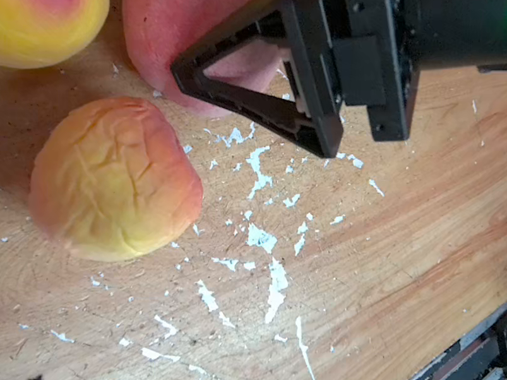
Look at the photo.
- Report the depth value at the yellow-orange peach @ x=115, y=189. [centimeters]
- About 17 cm.
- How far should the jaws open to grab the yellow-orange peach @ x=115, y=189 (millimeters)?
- About 67 mm.
